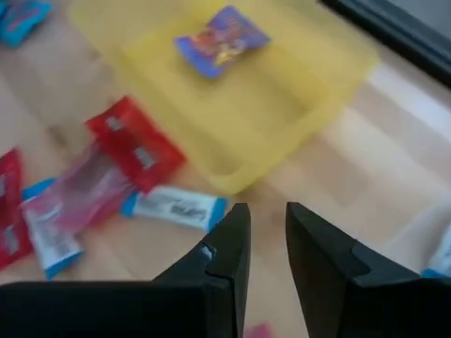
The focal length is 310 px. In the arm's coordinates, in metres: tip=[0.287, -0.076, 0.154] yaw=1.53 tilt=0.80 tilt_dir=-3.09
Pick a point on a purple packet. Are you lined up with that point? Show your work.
Purple packet: at (210, 48)
Going straight down, the gripper lands at: (276, 272)
Gap right in the image ≈ -0.064 m
Gap up in the image ≈ 0.233 m
Image right, in the arm's axes = (cos(yaw), sin(yaw)) = (cos(1.53), sin(1.53)) = (0.041, 0.999)
Image up, in the arm's axes = (-sin(yaw), cos(yaw)) = (-0.999, 0.041)
Move = gap right × image right + gap up × image up = -0.064 × (0.041, 0.999) + 0.233 × (-0.999, 0.041) = (-0.235, -0.054) m
Target = tip + move = (0.287, -0.076) + (-0.235, -0.054) = (0.052, -0.130) m
Length of the move = √((-0.235)² + (-0.054)²) = 0.241 m
Lined up (within 0.02 m)? 0.241 ≥ 0.02, so no
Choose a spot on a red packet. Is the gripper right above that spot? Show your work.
Red packet: at (6, 245)
Going straight down, the gripper lands at: (276, 272)
Gap right in the image ≈ -0.237 m
Gap up in the image ≈ 0.019 m
Image right, in the arm's axes = (cos(yaw), sin(yaw)) = (cos(1.53), sin(1.53)) = (0.041, 0.999)
Image up, in the arm's axes = (-sin(yaw), cos(yaw)) = (-0.999, 0.041)
Move = gap right × image right + gap up × image up = -0.237 × (0.041, 0.999) + 0.019 × (-0.999, 0.041) = (-0.029, -0.236) m
Target = tip + move = (0.287, -0.076) + (-0.029, -0.236) = (0.258, -0.312) m
Length of the move = √((-0.029)² + (-0.236)²) = 0.238 m
Lined up (within 0.02 m)? 0.238 ≥ 0.02, so no
